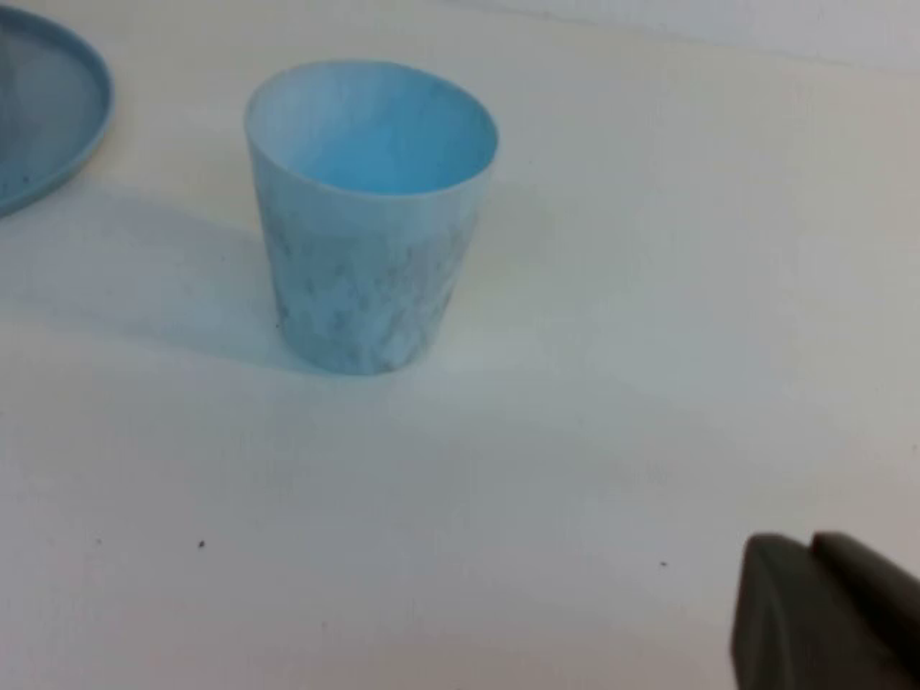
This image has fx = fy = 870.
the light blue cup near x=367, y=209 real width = 7cm
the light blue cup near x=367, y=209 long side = 10cm
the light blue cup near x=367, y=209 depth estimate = 24cm
